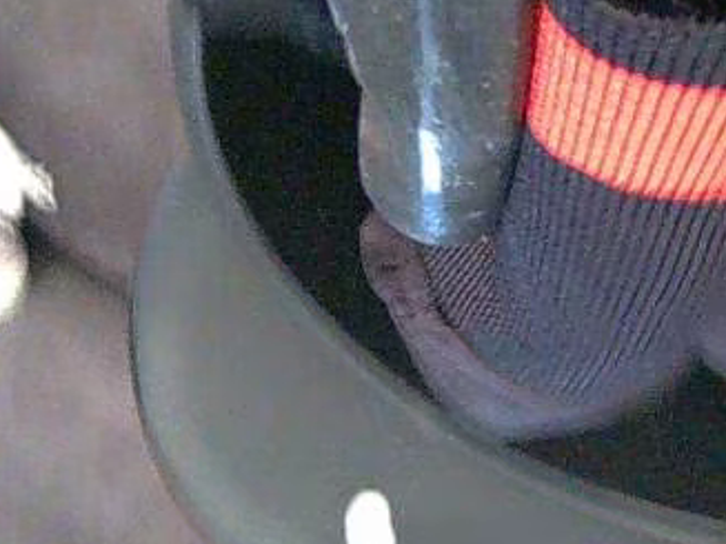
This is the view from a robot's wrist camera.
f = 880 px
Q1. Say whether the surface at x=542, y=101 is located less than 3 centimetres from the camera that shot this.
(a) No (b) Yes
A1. a

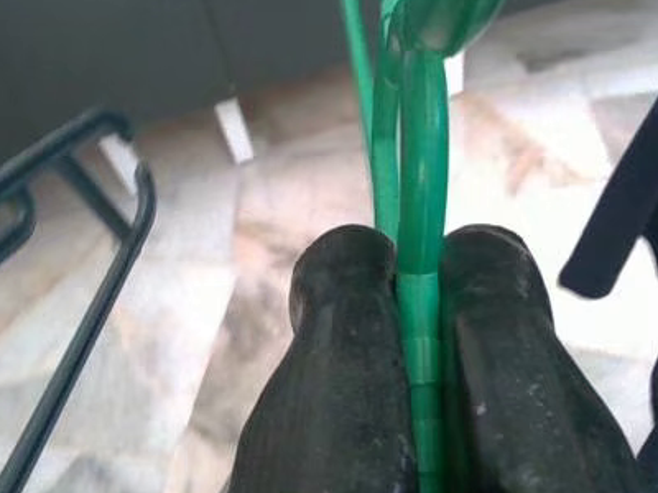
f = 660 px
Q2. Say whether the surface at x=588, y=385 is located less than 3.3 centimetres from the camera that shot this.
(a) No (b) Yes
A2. a

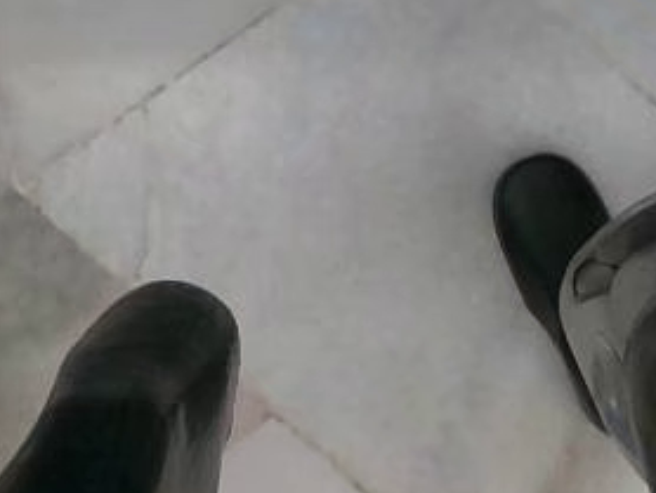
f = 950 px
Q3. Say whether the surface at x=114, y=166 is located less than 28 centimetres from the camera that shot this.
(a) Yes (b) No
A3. b

